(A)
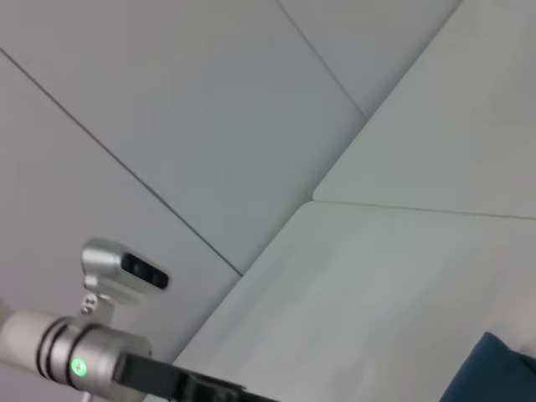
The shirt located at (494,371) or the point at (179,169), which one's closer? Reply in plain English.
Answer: Comparing the point at (179,169) with the shirt located at (494,371), the nearer to the camera is the shirt located at (494,371).
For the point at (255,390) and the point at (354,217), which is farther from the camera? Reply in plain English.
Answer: From the camera's viewpoint, the farther of the point at (255,390) and the point at (354,217) is the point at (354,217).
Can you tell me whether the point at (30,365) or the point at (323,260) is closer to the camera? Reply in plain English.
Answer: In this photo, of the point at (30,365) and the point at (323,260), the one closer to the camera is the point at (30,365).
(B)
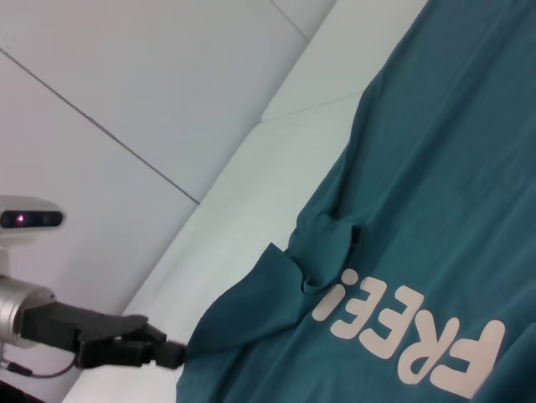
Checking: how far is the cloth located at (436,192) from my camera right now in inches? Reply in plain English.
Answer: Seen from the camera, the cloth located at (436,192) lies at a depth of 16.2 inches.
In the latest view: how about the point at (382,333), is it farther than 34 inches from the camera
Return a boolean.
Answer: False
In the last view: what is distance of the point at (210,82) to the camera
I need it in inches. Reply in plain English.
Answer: The point at (210,82) has a depth from the camera of 35.3 inches.
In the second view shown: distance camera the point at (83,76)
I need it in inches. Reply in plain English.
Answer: The distance from the camera to the point at (83,76) comes out to 31.6 inches.
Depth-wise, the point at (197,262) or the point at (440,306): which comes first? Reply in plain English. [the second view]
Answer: Of the point at (197,262) and the point at (440,306), the lower depth value goes to the point at (440,306).
